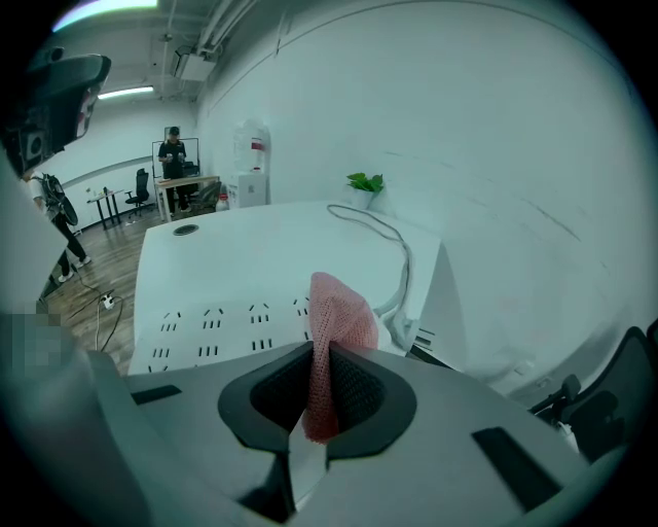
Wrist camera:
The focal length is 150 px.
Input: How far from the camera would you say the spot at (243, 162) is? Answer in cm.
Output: 116.7 centimetres or so.
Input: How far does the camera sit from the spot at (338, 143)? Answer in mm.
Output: It's 793 millimetres away.
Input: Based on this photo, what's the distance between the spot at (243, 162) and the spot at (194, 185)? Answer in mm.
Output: Estimated: 3168 millimetres.
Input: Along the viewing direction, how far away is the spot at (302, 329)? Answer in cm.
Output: It's 12.7 centimetres away.
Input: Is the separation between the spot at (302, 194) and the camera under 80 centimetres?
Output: Nope
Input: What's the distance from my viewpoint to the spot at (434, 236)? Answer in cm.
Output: That's 62.2 centimetres.
